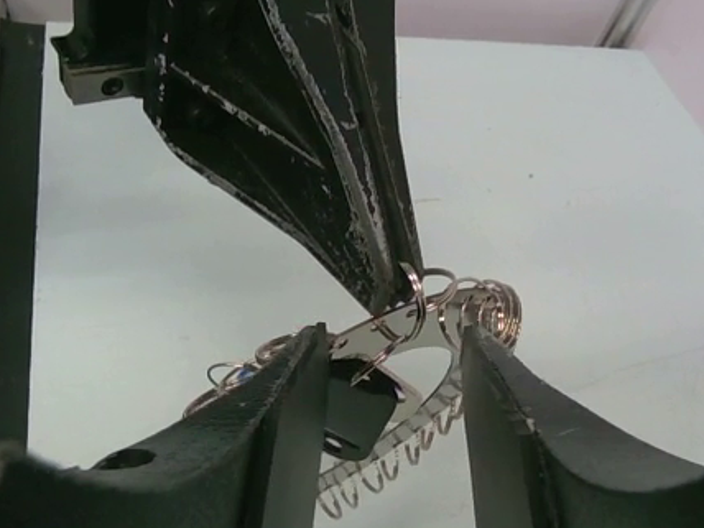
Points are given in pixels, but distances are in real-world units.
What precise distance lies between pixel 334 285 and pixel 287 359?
37.8cm

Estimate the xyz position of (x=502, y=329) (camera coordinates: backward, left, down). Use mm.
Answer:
(-195, -46, 20)

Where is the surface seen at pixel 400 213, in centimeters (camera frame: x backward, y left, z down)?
(-15.8, -1.2, -1.3)

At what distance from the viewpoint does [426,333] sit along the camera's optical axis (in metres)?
0.173

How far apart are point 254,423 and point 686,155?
2.404 feet

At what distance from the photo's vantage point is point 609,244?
586 millimetres

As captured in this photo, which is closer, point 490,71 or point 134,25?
point 134,25

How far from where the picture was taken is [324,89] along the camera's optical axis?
14.6 cm

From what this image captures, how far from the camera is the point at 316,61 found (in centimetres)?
14.5

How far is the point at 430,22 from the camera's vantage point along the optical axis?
0.781 meters

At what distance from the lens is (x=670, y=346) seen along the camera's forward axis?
525 mm

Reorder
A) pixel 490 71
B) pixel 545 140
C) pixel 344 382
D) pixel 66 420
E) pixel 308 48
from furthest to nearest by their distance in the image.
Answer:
pixel 490 71
pixel 545 140
pixel 66 420
pixel 344 382
pixel 308 48

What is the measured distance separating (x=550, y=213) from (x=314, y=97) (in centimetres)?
49.1

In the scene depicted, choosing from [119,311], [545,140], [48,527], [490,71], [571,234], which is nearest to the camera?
[48,527]

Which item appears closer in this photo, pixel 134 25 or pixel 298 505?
pixel 298 505

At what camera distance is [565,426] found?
85 mm

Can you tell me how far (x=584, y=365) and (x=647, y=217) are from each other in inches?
8.11

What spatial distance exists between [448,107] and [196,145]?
517mm

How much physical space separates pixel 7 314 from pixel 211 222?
15.5 cm

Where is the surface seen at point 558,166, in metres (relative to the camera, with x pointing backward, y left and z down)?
(-0.639, -0.209, -0.098)

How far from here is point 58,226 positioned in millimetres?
489

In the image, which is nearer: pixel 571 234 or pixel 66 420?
pixel 66 420

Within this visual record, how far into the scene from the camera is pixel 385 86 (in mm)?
156
